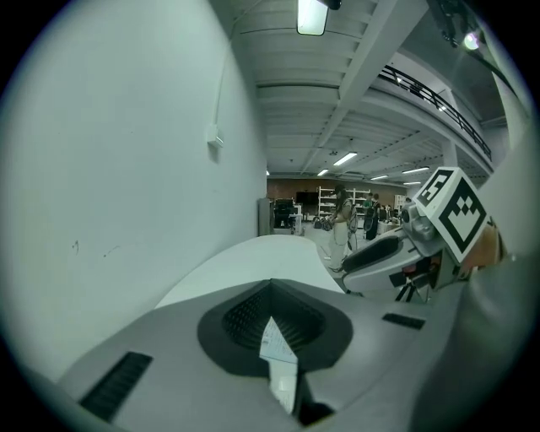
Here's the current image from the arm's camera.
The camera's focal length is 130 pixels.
Please report the distance between the lens and pixel (357, 171). (Unit: feet) Number only.
13.2
Roughly how far is pixel (371, 170) from pixel (207, 150) in the actual scene in feet? Number only.
19.0
Pixel (294, 108) is how far from the camera in feet? Number only.
5.9
Pixel (170, 157) or pixel (371, 170), which one's closer?
pixel (170, 157)
What is the Euclidean distance between pixel (294, 108) and pixel (269, 193) in feet? Number only.
10.9
Can you tell me which is farther away, pixel (269, 193) or pixel (215, 238)?
pixel (269, 193)
I want to know how far pixel (215, 238) is from pixel (170, 157). (Unit: feet) Number only.
1.4
distance camera pixel (207, 150)
(Unit: feet) Number only.
1.7
